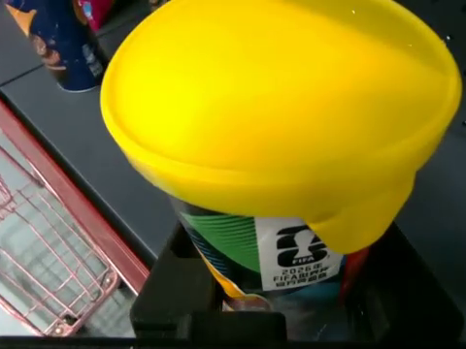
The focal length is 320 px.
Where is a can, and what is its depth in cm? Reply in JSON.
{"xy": [52, 22], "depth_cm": 31.3}
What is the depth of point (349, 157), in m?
0.047
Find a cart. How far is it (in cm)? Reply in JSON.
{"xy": [49, 276], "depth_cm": 118.6}
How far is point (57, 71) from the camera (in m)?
0.355
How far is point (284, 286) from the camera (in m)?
0.071
